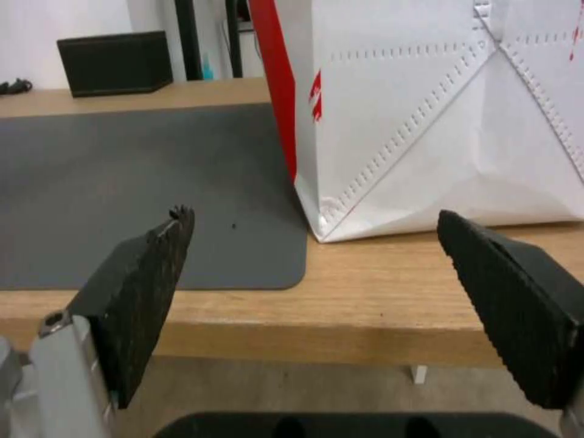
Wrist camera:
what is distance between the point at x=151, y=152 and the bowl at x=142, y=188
This photo doesn't show any bowl.
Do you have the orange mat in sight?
no
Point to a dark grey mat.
x=122, y=176
